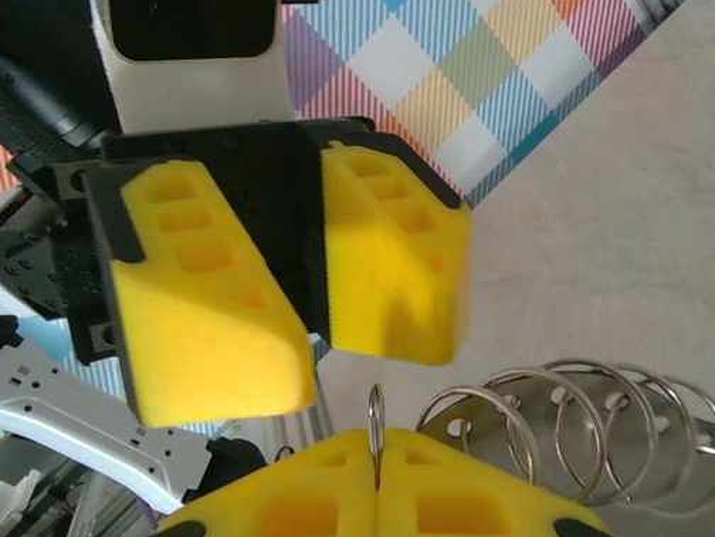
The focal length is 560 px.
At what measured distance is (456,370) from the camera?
1.900 feet

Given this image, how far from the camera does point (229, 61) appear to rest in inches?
5.86

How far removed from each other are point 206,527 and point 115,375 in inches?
30.93

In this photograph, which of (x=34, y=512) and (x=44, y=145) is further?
(x=34, y=512)

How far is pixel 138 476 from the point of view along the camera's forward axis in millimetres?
464

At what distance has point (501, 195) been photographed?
0.727 m

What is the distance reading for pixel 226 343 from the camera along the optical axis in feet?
0.308

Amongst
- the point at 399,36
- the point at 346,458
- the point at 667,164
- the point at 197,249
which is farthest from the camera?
the point at 399,36

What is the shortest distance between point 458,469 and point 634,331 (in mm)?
432

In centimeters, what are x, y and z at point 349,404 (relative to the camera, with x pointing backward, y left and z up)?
(-67.7, 0.9, -16.3)

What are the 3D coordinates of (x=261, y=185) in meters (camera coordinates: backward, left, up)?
(-0.159, 0.027, 0.024)

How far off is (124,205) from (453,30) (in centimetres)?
70.5

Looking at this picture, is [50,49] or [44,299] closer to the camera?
[50,49]

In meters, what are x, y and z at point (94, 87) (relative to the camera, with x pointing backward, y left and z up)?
(-0.194, 0.092, 0.064)

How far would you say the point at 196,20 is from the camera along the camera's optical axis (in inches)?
5.44

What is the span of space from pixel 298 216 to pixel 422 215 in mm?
50

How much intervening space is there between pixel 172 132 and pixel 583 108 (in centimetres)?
68.9

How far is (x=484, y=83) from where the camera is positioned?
761 mm

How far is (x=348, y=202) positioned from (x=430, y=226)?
0.022 meters

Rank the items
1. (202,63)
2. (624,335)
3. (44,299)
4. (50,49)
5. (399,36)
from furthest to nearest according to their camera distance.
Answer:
(399,36) > (624,335) > (44,299) > (50,49) > (202,63)

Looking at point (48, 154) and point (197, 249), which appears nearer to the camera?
point (197, 249)

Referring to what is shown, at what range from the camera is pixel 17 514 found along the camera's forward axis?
4.006ft

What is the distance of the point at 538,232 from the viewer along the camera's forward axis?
624mm
